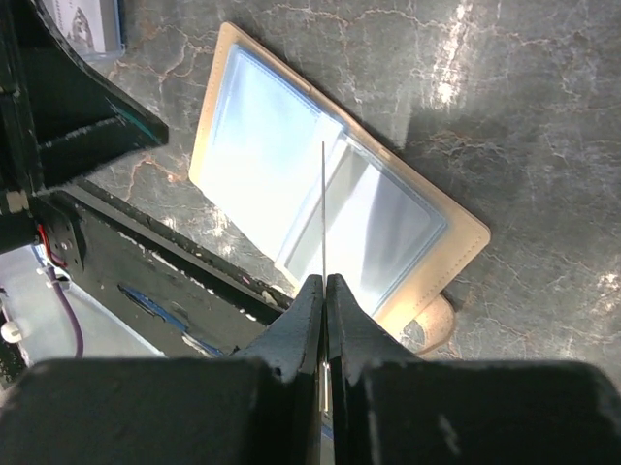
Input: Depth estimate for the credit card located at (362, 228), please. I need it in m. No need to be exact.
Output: 0.19
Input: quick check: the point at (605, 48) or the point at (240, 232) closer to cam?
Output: point at (605, 48)
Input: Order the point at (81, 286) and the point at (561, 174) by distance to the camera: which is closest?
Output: point at (561, 174)
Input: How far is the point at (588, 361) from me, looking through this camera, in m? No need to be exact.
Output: 0.16
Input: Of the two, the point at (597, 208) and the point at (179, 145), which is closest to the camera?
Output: point at (597, 208)
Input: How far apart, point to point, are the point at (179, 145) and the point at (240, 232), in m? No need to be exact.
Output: 0.07
